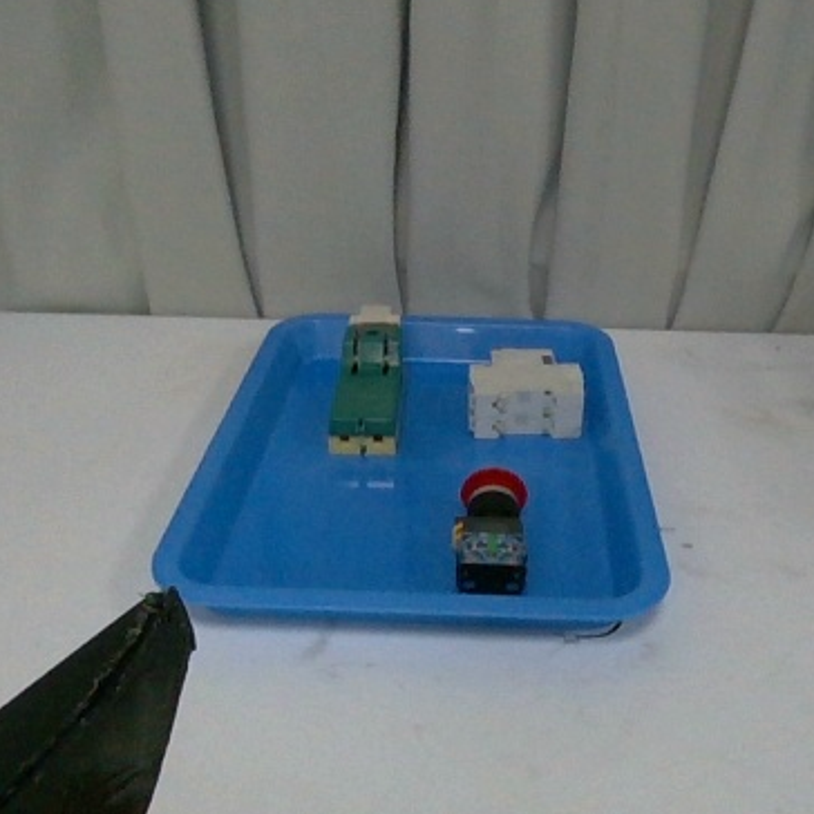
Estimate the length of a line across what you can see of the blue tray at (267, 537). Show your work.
True size ≈ 26.4 cm
Edge pixels: (203, 456), (648, 481)
Apparent size = √((648 - 203)² + (481 - 456)²) = 446 px
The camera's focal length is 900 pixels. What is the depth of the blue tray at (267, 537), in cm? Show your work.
Depth = focal length × true size / apparent size = 900 × 26.4 / 446 = 53.3 cm
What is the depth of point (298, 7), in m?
0.60
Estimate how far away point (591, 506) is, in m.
0.55
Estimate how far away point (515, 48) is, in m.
0.61
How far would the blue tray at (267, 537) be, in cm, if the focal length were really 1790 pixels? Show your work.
Depth = focal length × true size / apparent size = 1790 × 26.4 / 446 = 106.0 cm
